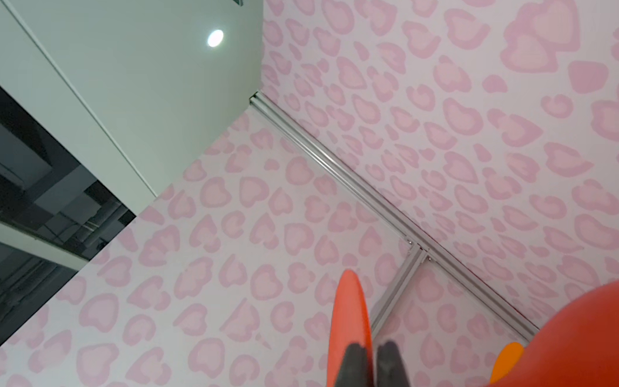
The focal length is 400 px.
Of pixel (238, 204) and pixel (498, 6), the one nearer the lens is pixel (498, 6).
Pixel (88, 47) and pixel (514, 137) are 2066 millimetres apart.
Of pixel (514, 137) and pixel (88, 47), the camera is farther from pixel (88, 47).
